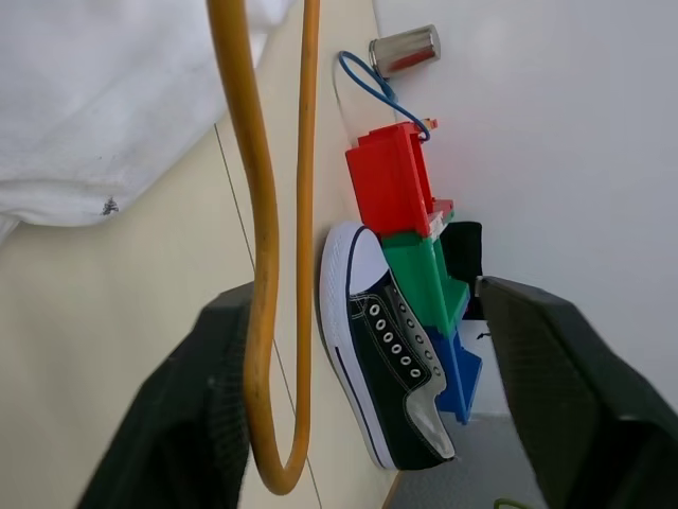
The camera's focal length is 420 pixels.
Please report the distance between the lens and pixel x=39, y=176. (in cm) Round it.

The distance between the lens and pixel x=39, y=176 is 17 centimetres.

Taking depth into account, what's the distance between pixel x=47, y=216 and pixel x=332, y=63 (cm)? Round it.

A string stretched from pixel x=47, y=216 to pixel x=332, y=63 would measure 36 centimetres.

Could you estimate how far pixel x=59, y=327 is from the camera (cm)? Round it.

From the viewpoint of this photo, pixel x=59, y=327 is 18 centimetres away.

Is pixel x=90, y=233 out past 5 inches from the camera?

Yep.

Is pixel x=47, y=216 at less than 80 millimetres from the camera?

Nope.

